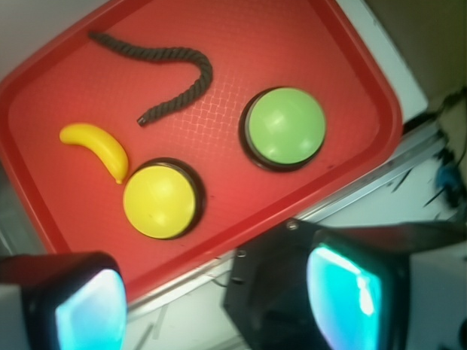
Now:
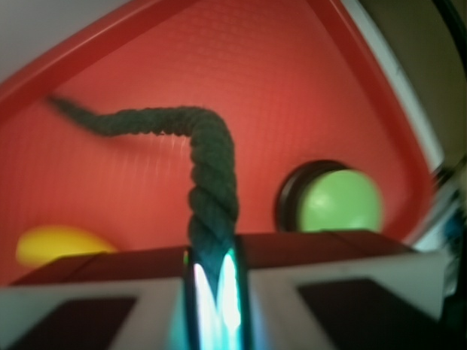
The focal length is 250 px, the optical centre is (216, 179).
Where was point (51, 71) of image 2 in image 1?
[99, 21]
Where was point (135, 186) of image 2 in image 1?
[143, 99]
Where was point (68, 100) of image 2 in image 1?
[109, 41]
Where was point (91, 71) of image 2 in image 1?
[124, 22]
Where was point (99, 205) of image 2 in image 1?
[118, 111]
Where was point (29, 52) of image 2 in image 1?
[89, 11]
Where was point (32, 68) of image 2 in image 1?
[88, 19]
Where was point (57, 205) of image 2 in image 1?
[93, 108]
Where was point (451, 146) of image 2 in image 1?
[433, 90]
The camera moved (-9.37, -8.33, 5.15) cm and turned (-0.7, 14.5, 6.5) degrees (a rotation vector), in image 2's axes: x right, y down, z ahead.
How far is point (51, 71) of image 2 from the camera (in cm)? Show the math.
In image 1: (99, 21)
Lens distortion: too large to triangulate
Estimated depth ~ 16.6 cm
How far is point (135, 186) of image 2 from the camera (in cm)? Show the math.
In image 1: (143, 99)
Lens distortion: small
Corrected for the turn = (143, 99) rotated by (0.7, -14.5, -6.5) degrees = (56, 99)
Shift in y = 99 - 186 = -87 px
Pixels from centre = 99 - 179 = -80 px
Depth = (focal length * move down - pixels from centre * move ahead) / shift = (250 * (-8.33) - (-80) * 5.15) / (-87) = (-2082.5 - (-412)) / (-87) = -1670.5 / (-87) = 19.2 cm
